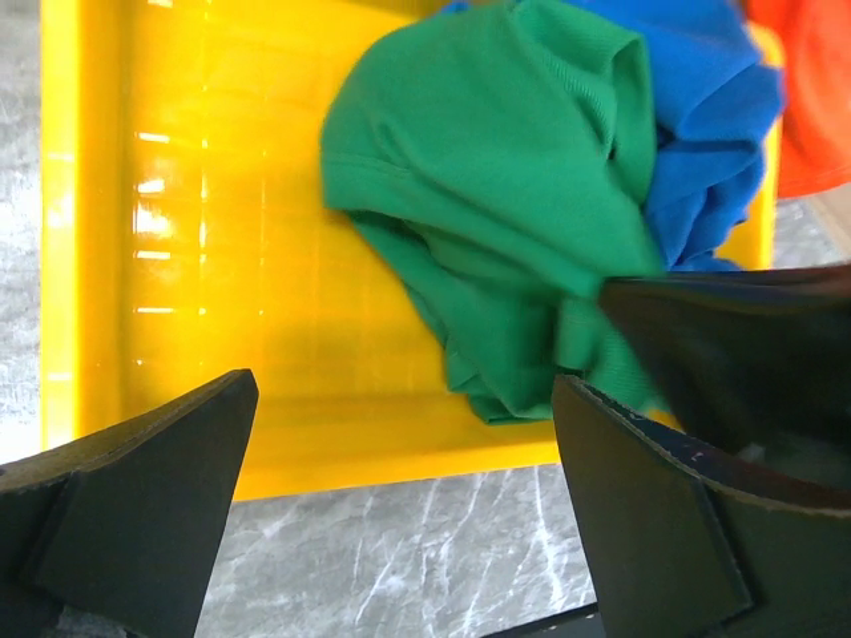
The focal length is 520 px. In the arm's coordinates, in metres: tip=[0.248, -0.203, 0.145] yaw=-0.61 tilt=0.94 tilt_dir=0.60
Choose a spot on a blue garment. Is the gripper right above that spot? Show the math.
Blue garment: at (720, 103)
Where the gripper would land: (304, 350)
Offset right in the image ≈ 0.169 m
Offset up in the image ≈ 0.121 m
Image right, in the arm's axes = (cos(yaw), sin(yaw)) = (cos(-0.61), sin(-0.61)) = (0.820, -0.573)
Image up, in the arm's axes = (-sin(yaw), cos(yaw)) = (0.573, 0.820)
Move = offset right × image right + offset up × image up = 0.169 × (0.820, -0.573) + 0.121 × (0.573, 0.820) = (0.208, 0.002) m
New position = tip + move = (0.248, -0.203) + (0.208, 0.002) = (0.456, -0.201) m
Length of the move = √(0.208² + 0.002²) = 0.208 m
Lined up (within 0.02 m)? 0.208 ≥ 0.02, so no
